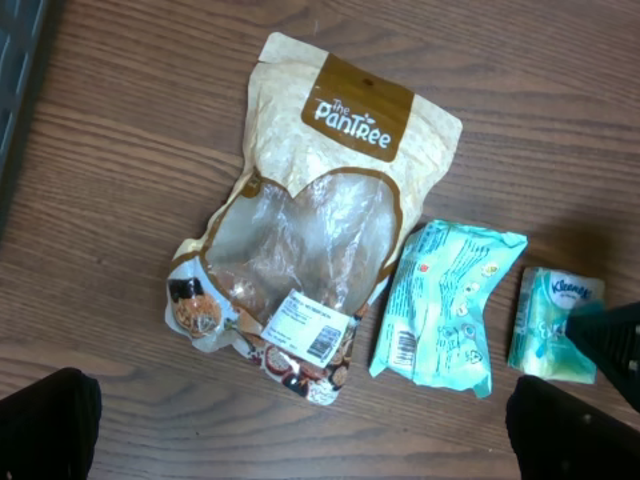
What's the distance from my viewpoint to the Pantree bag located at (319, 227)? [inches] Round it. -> Approximately 11 inches.
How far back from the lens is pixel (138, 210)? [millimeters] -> Estimated at 297 millimeters.
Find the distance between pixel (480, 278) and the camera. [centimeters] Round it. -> That's 30 centimeters.
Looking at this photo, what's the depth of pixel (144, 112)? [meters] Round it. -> Roughly 0.30 meters from the viewpoint.
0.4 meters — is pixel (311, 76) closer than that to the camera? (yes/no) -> yes
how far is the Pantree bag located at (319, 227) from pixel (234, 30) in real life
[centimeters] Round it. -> About 16 centimeters apart.
